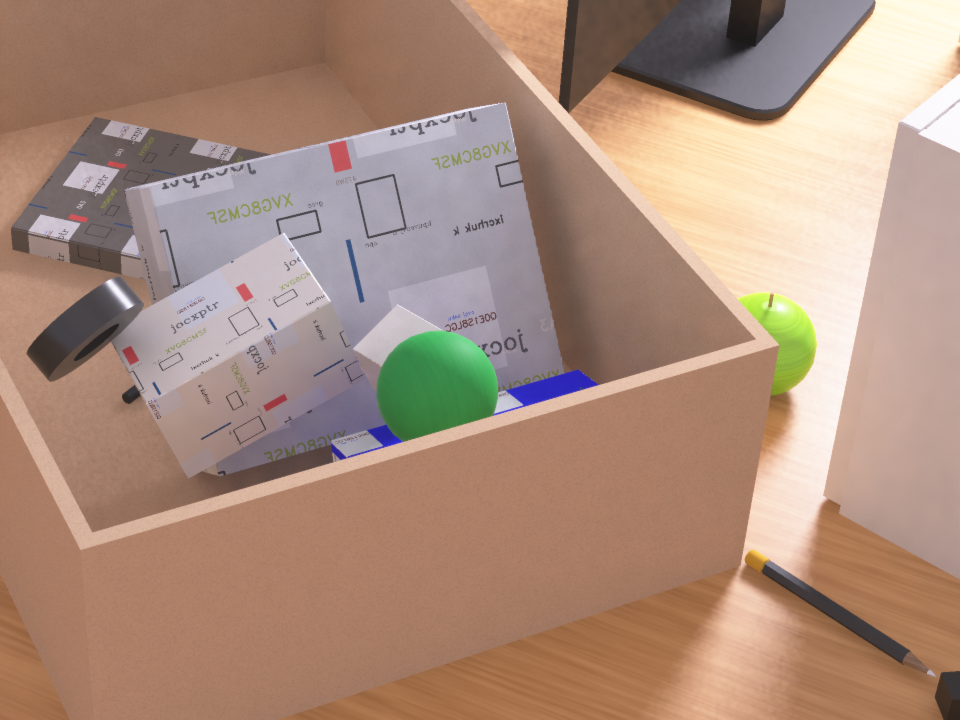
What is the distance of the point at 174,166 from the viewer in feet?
5.356

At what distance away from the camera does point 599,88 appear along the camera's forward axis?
177.8cm

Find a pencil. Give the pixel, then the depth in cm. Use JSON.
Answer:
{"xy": [835, 611], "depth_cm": 135.2}

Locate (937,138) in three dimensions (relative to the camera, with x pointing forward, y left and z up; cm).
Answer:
(124.7, -24.4, 11.8)

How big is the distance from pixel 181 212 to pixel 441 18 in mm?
289

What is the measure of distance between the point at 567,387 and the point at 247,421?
0.610 ft

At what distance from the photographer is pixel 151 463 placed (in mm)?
1425

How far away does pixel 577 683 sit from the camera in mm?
1309

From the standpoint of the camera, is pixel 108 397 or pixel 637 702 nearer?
pixel 637 702

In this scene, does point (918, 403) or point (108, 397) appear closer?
point (918, 403)

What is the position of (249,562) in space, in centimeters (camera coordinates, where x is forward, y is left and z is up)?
(119.0, 11.7, -10.3)

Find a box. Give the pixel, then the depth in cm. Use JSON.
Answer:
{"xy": [238, 354], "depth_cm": 128.8}

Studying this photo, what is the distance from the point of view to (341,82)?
5.770 feet

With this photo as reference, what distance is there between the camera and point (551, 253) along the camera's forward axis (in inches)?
58.89

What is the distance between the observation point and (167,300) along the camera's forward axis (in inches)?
52.24

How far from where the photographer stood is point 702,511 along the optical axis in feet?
4.392

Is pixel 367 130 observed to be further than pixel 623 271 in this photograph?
Yes

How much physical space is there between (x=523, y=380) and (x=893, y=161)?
0.947 feet

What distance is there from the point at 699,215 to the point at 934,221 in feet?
1.309
